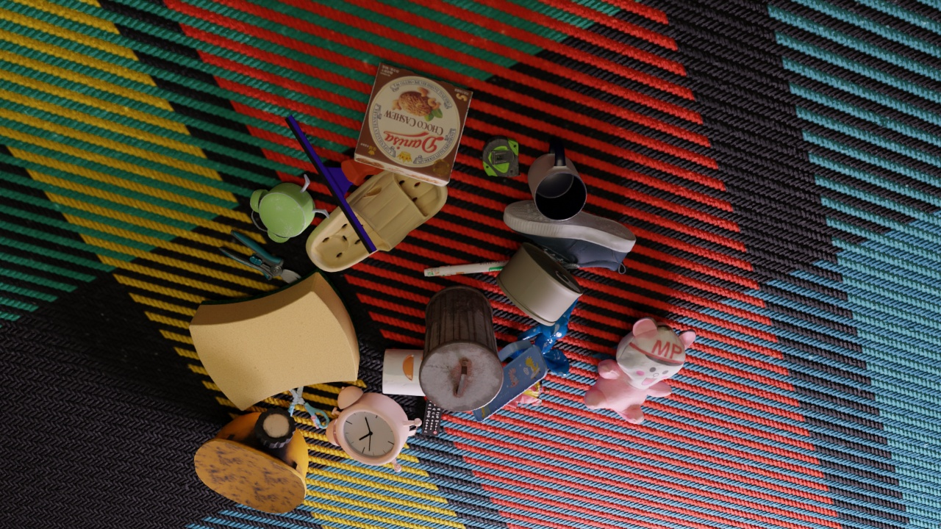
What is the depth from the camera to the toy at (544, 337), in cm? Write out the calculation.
Edges: (568, 308), (567, 373)
Physical size across the line of sight ≈ 11.5 cm
Size in the image = sqrt((568 - 567)^2 + (373 - 308)^2) = 65 px
Focal length ≈ 670 px
Distance = focal length * physical size / size in the image = 670 * 11.5 / 65 = 118.5 cm
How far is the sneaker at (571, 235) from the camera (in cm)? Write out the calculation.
Edges: (503, 213), (629, 251)
Physical size across the line of sight ≈ 21.6 cm
Size in the image = sqrt((629 - 503)^2 + (251 - 213)^2) = 132 px
Distance = focal length * physical size / size in the image = 670 * 21.6 / 132 = 109.6 cm
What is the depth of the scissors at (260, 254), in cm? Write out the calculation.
Edges: (221, 247), (289, 283)
Physical size across the line of sight ≈ 12.9 cm
Size in the image = sqrt((289 - 221)^2 + (283 - 247)^2) = 77 px
Distance = focal length * physical size / size in the image = 670 * 12.9 / 77 = 112.2 cm
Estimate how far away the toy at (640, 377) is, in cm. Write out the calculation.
Edges: (667, 325), (625, 420)
Physical size across the line of sight ≈ 18.6 cm
Size in the image = sqrt((667 - 625)^2 + (420 - 325)^2) = 104 px
Distance = focal length * physical size / size in the image = 670 * 18.6 / 104 = 119.8 cm
